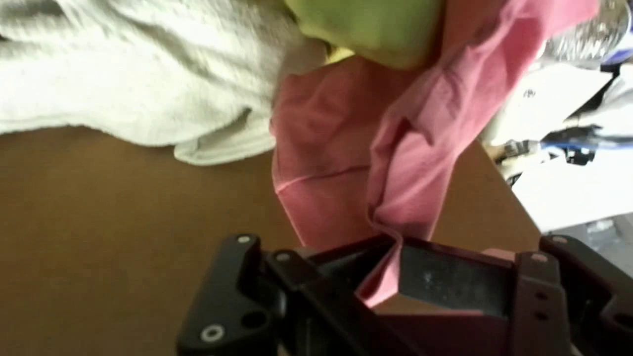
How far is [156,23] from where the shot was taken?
17.1 cm

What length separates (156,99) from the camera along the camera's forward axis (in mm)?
226

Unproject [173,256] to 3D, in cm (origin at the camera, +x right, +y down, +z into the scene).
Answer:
(-8.7, 4.6, 21.8)

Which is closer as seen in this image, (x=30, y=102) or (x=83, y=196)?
(x=30, y=102)

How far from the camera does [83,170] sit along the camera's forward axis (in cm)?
24.2

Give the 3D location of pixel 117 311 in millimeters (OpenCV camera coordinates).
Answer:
(-112, 74, 202)

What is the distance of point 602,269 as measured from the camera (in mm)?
106

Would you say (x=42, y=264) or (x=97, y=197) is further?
(x=97, y=197)

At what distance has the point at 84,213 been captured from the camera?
229 millimetres

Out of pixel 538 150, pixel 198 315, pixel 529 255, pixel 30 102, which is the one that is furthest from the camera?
pixel 538 150

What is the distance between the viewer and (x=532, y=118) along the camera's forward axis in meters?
0.364

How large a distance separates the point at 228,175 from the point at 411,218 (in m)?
0.144

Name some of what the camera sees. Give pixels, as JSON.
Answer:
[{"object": "hot pink cloth", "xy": [341, 148]}]

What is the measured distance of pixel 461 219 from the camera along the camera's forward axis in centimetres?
23.8

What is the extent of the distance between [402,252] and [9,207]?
0.245 meters

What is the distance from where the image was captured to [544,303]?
0.085 metres

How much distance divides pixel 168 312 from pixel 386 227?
13.9 centimetres

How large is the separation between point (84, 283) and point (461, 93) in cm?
22.1
